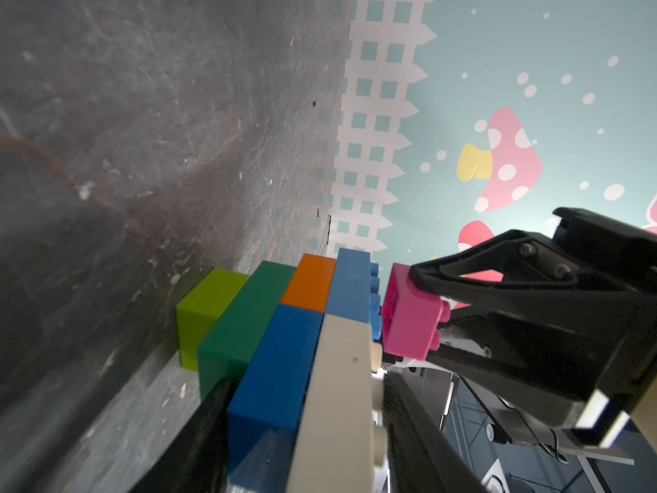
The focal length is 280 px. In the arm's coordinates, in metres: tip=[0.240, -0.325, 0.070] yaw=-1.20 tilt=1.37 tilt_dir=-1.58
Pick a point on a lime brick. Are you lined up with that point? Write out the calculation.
Lime brick: at (202, 306)
Spot straight below the gripper: (154, 356)
Error right in the picture: about 0.020 m
Error up in the picture: about 0.002 m
Picture right, in the arm's axes = (cos(yaw), sin(yaw)) = (cos(-1.20), sin(-1.20)) = (0.362, -0.932)
Picture up, in the arm's axes = (-sin(yaw), cos(yaw)) = (0.932, 0.362)
Move = error right * picture right + error up * picture up = 0.020 * (0.362, -0.932) + 0.002 * (0.932, 0.362) = (0.009, -0.018) m
Goal = tip + move = (0.240, -0.325) + (0.009, -0.018) = (0.249, -0.343) m
Length of the move = sqrt(0.009^2 + (-0.018)^2) = 0.02012 m
Lined up (within 0.02 m)? 0.02012 >= 0.02, so no
